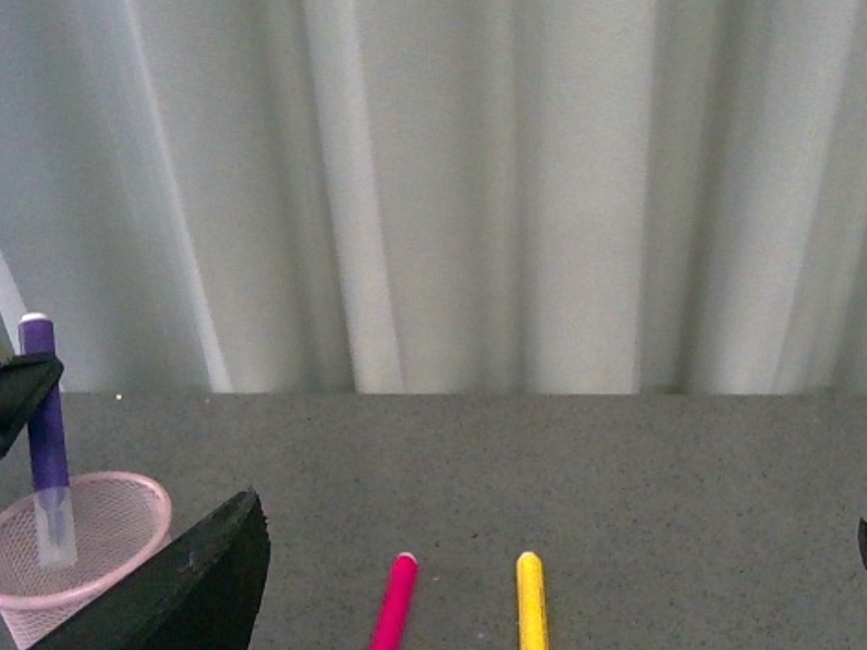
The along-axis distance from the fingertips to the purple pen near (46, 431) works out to 20.4cm.
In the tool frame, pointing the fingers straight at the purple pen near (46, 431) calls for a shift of 22.2cm to the left and 13.6cm down.
